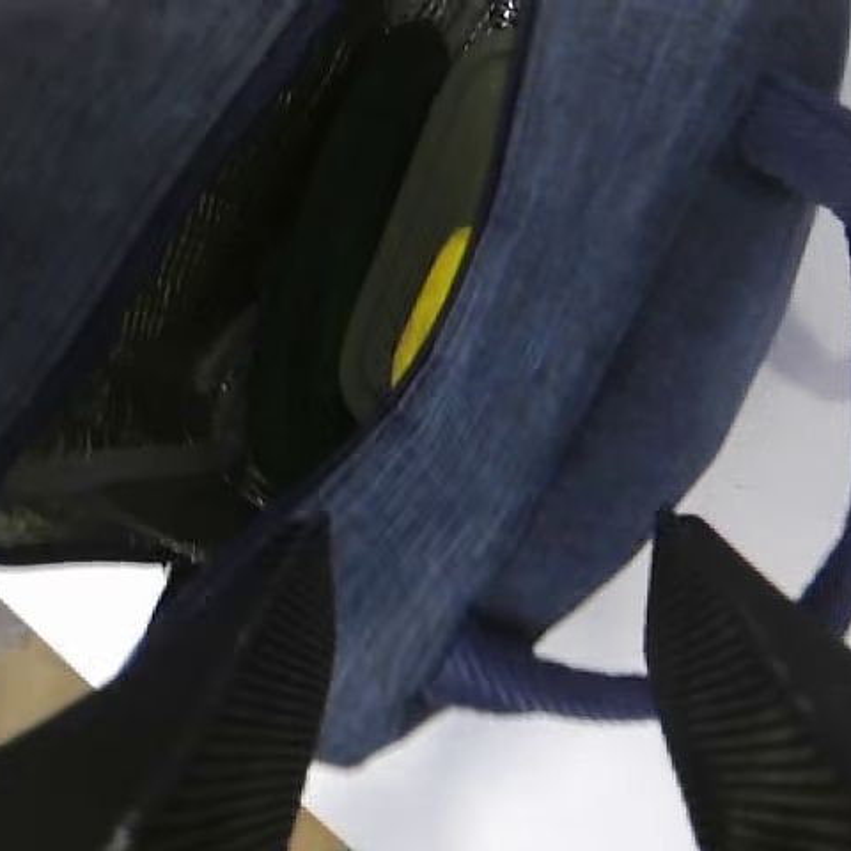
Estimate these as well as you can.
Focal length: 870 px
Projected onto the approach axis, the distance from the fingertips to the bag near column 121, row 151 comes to 10.3 cm.
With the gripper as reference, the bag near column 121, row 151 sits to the left.
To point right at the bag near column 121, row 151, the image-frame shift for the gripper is up.
